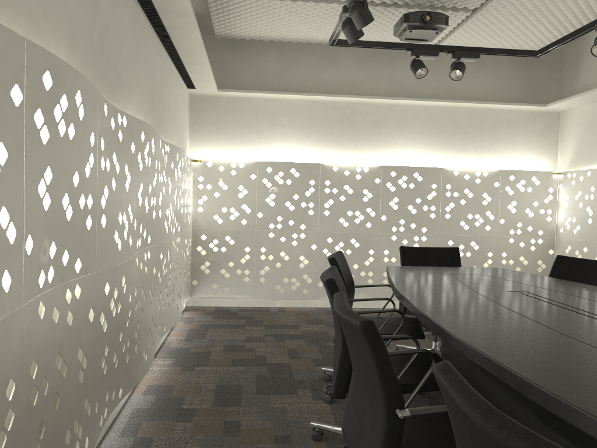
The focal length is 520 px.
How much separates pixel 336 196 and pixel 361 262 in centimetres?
68

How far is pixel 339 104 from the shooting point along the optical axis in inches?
199

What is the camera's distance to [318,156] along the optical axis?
505 cm

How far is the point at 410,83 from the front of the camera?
5.10 m

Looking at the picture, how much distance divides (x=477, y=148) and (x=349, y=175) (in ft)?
4.47

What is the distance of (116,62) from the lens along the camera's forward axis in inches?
90.7

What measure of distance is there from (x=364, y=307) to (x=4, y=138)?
14.2 ft

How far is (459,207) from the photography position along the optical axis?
199 inches

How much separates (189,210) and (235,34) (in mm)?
1601

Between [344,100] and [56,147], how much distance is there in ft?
12.5

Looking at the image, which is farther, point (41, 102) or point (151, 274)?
point (151, 274)

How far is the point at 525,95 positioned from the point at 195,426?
14.9ft

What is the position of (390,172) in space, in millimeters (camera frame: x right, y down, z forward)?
(882, -496, 4968)

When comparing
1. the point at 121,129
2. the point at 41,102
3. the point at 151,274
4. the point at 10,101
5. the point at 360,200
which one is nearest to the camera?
the point at 10,101

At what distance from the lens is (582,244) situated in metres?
4.70

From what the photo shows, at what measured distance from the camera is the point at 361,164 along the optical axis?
195 inches

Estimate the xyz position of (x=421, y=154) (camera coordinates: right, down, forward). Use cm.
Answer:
(123, -69, 514)

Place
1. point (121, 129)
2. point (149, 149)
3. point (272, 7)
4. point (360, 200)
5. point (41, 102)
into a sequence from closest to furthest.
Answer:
point (41, 102) → point (121, 129) → point (149, 149) → point (272, 7) → point (360, 200)

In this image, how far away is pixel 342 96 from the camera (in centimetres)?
481

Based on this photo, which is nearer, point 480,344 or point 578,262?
point 480,344

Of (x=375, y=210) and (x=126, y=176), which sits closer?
(x=126, y=176)

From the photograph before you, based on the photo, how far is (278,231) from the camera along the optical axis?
493 centimetres

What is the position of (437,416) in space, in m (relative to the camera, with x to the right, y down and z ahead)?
(0.43, 0.59, 1.59)
